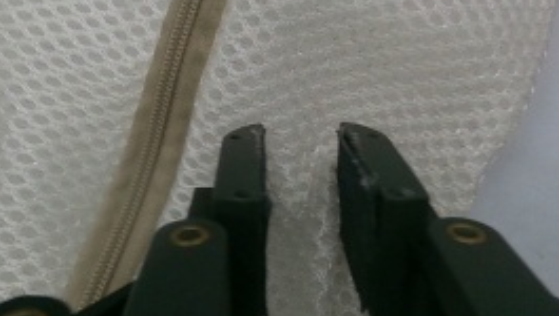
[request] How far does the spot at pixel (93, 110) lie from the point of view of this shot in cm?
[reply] 11.2
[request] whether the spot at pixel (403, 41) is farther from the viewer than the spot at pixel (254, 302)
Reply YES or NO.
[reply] YES
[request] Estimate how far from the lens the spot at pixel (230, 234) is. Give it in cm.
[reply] 7.3
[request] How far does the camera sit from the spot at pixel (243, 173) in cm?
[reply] 8.0
